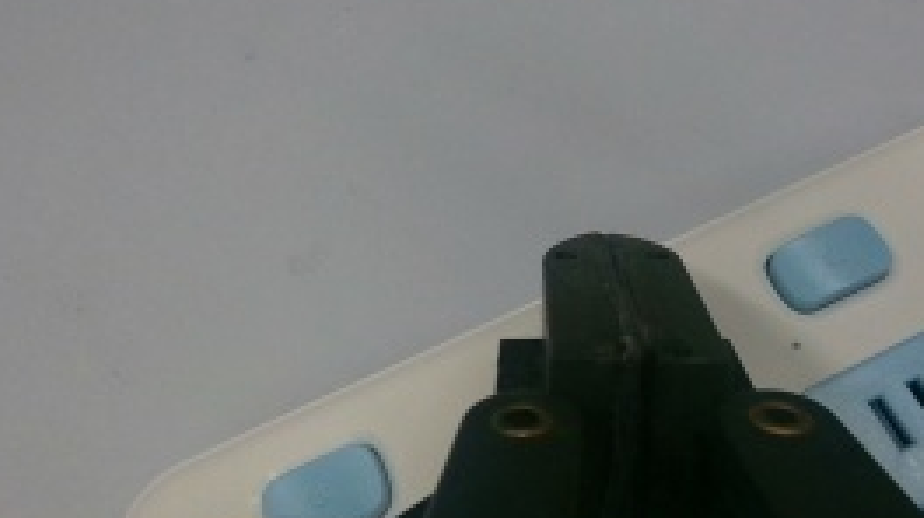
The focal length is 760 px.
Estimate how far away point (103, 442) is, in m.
0.149
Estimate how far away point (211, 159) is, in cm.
18.0
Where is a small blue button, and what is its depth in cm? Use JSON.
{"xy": [831, 264], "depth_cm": 11.7}
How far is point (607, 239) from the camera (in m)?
0.101
